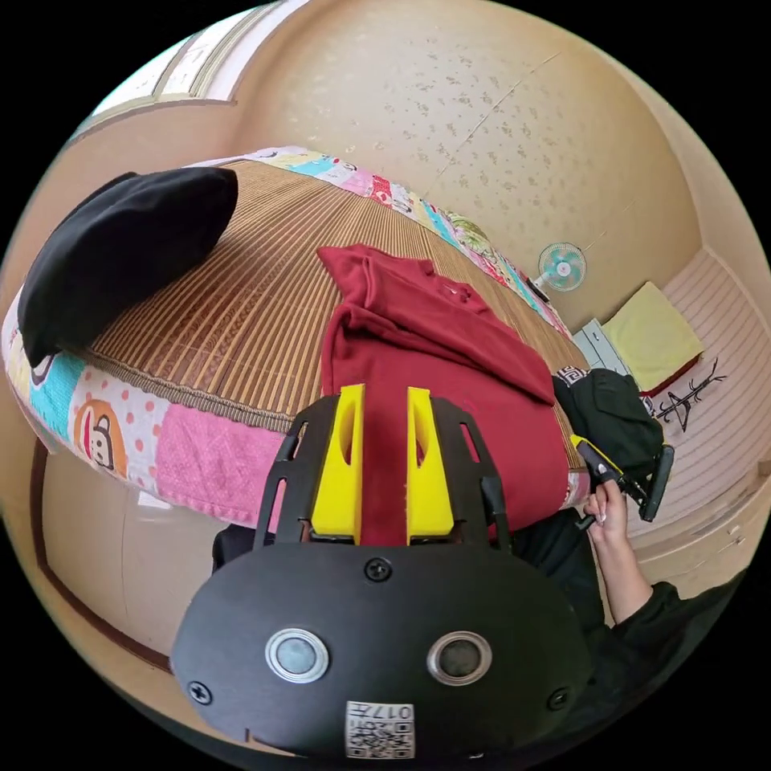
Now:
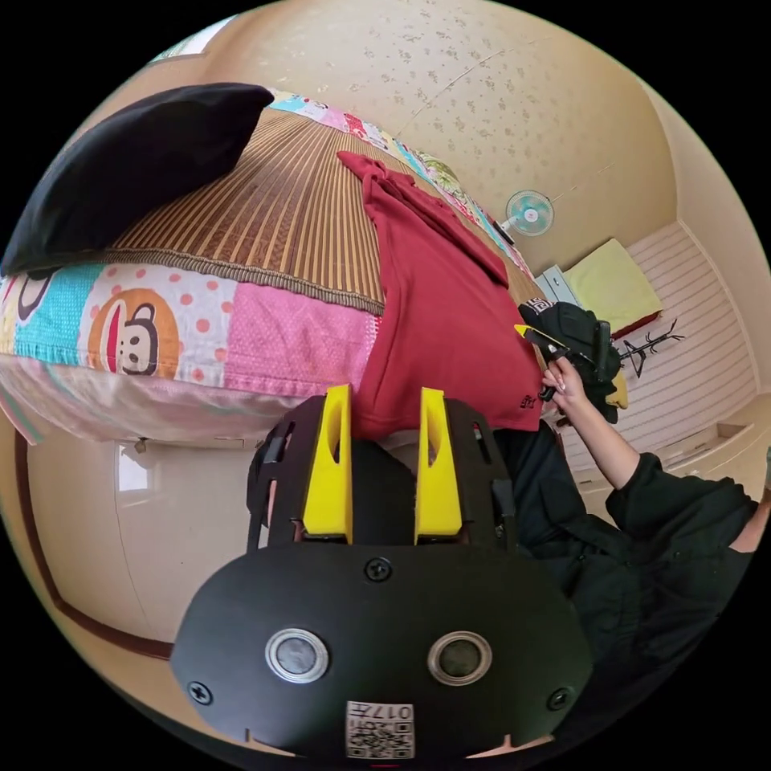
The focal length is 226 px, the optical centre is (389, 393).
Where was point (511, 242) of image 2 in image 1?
[546, 299]
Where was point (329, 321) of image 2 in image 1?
[247, 449]
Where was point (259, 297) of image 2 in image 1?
[184, 421]
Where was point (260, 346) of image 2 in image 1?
[180, 470]
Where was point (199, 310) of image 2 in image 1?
[137, 430]
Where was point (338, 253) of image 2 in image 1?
[285, 358]
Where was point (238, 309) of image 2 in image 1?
[164, 433]
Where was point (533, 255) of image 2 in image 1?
[570, 311]
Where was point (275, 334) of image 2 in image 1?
[192, 462]
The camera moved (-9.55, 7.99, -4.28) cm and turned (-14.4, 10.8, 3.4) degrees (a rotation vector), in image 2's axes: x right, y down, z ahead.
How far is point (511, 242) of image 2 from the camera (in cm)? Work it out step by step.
Same point in image 1: (546, 299)
Lens distortion: too large to triangulate
Estimated depth ≈ 155.7 cm
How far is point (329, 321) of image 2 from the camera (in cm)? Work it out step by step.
Same point in image 1: (247, 449)
Lens distortion: too large to triangulate
Estimated depth ≈ 19.2 cm
